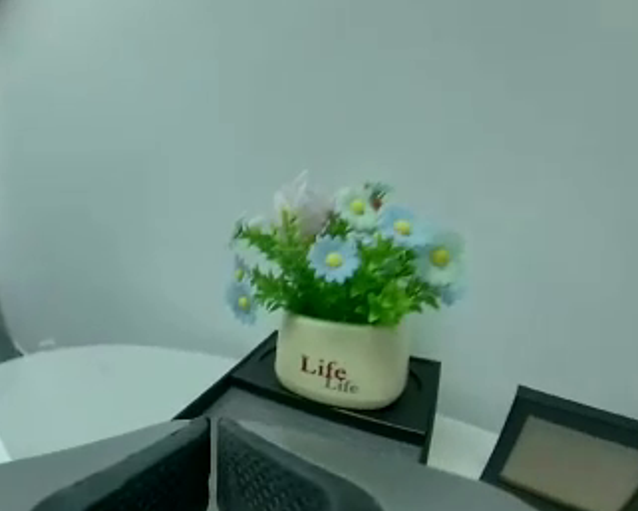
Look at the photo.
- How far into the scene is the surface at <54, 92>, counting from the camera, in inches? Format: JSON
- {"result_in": 21.5}
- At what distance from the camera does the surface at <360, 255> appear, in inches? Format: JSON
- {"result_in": 8.5}
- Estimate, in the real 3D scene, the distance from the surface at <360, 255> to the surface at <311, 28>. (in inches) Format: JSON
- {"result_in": 11.2}
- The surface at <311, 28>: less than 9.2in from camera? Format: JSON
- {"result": false}
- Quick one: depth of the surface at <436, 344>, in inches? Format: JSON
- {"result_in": 13.9}
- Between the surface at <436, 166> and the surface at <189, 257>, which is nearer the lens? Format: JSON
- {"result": "surface at <436, 166>"}
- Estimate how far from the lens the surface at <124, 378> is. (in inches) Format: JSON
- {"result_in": 15.0}
